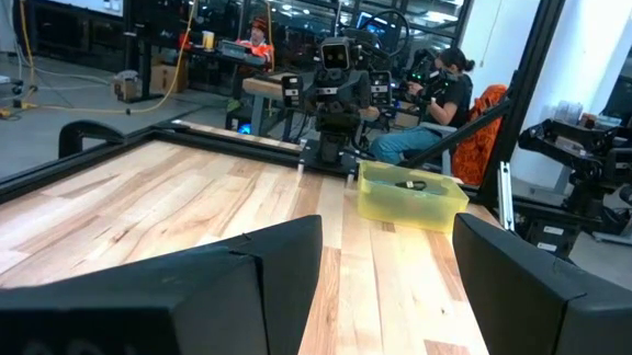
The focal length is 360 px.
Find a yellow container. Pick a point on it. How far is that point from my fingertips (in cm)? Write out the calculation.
Where the fingertips would meet: at (387, 230), depth ≈ 11.0 cm
Yellow container: at (422, 209), depth ≈ 60.5 cm
Forward = object depth - fingertip depth = 60.5 - 11.0 = 49.5 cm
Right of the fingertips ≈ 10.6 cm
Down from the fingertips ≈ 5.1 cm
Total distance = √(forward² + right² + down²) = √(49.5² + 10.6² + 5.1²) = 50.9 cm
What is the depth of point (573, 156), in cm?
69.6
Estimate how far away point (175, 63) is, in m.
4.50
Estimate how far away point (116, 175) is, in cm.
54.9
